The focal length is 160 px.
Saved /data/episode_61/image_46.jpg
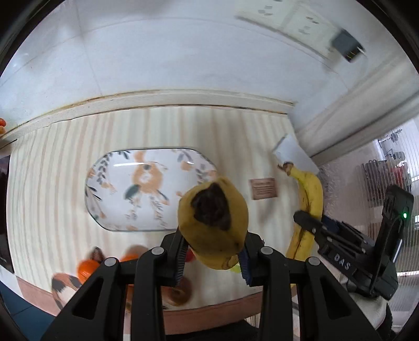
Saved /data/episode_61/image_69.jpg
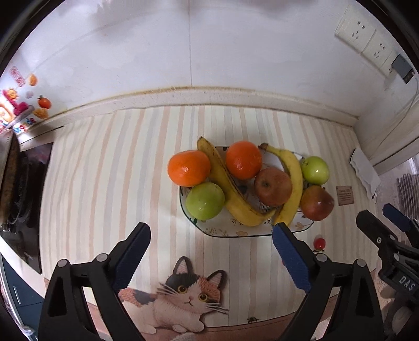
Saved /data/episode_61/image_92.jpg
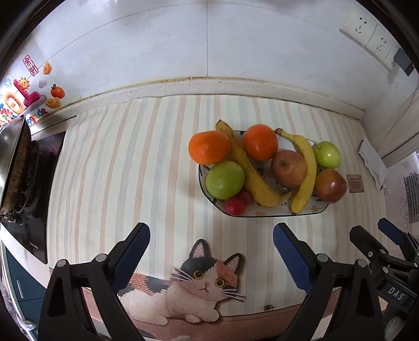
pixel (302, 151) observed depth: 26.8 centimetres
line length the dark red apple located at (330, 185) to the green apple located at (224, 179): 18.0 centimetres
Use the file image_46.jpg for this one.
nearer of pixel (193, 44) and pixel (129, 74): pixel (193, 44)
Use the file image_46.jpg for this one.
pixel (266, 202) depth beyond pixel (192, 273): 8.0 centimetres
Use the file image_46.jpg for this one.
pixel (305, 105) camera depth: 42.1 centimetres
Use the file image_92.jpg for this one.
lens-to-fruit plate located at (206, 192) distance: 25.2 centimetres
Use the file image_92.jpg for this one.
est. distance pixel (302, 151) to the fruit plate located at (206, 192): 19.7 centimetres
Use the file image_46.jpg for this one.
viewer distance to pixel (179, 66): 27.0 centimetres
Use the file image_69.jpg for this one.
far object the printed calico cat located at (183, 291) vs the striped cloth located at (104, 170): the striped cloth
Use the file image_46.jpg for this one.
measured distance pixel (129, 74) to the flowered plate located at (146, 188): 24.6 centimetres
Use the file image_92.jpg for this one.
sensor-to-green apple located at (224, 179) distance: 22.3 centimetres
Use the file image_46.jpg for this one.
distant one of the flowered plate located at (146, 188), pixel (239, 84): pixel (239, 84)
